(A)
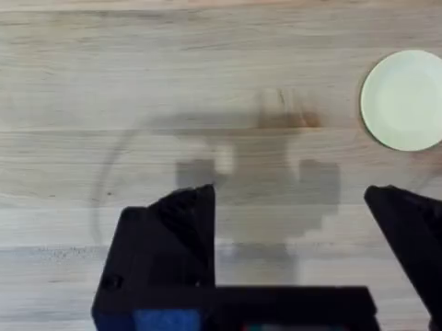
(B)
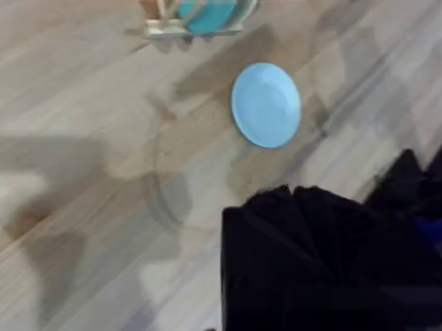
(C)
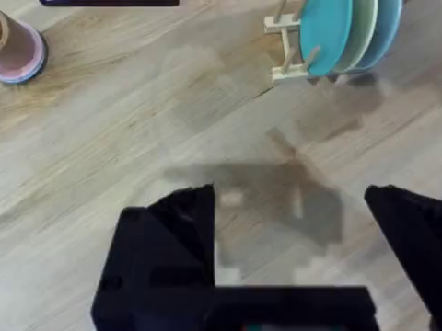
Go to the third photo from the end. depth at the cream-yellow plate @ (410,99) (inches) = 15
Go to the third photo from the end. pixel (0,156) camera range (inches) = 15
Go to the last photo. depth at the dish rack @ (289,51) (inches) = 17
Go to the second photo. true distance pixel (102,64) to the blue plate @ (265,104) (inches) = 8
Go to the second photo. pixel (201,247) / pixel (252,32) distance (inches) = 11
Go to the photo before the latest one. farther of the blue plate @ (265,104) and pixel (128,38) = blue plate @ (265,104)
